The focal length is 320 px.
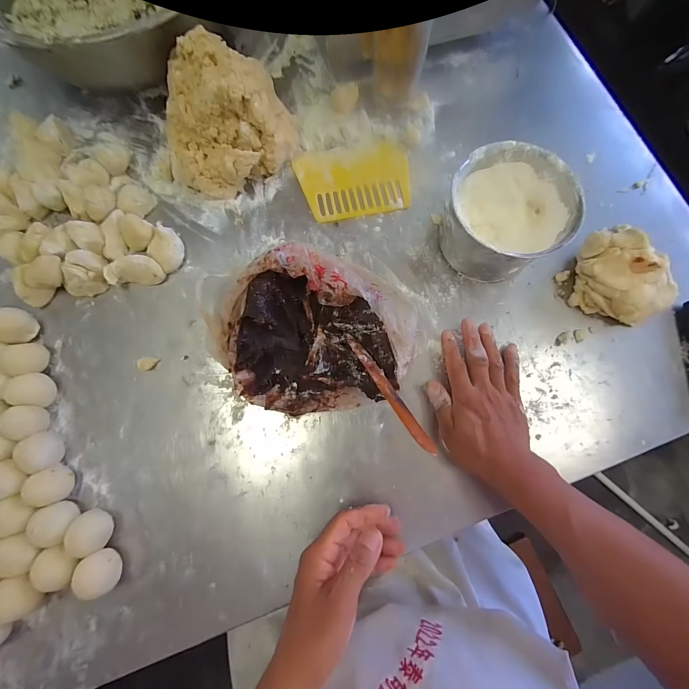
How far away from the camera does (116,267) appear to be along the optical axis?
41.3cm

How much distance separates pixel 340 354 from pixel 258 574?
10.46 inches

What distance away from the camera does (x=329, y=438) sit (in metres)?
0.395

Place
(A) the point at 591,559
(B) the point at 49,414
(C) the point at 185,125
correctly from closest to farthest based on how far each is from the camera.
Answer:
(A) the point at 591,559 < (B) the point at 49,414 < (C) the point at 185,125

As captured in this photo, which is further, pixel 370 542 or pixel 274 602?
pixel 274 602

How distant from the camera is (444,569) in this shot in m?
0.419

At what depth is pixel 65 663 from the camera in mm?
331

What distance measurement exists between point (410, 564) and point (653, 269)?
488mm

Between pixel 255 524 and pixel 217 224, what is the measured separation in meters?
0.400

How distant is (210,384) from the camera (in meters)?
0.407

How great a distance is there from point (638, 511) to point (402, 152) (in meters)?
1.537

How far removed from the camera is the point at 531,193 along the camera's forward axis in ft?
1.356

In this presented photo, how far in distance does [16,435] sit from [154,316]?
19.7cm

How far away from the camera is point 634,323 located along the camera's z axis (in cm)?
42.3

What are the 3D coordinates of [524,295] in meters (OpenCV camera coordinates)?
(0.249, -0.068, 0.436)

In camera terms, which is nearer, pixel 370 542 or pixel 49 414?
pixel 370 542

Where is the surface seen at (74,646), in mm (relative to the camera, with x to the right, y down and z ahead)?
(-288, 322, 337)

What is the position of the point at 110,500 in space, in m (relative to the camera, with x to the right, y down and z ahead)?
(-0.279, 0.186, 0.376)

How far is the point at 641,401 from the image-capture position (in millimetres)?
412

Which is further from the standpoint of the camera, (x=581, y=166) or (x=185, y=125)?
(x=581, y=166)

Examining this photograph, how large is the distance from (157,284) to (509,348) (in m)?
0.478

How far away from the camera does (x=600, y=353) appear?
419mm

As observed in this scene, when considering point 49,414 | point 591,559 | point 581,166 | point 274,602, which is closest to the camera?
point 591,559
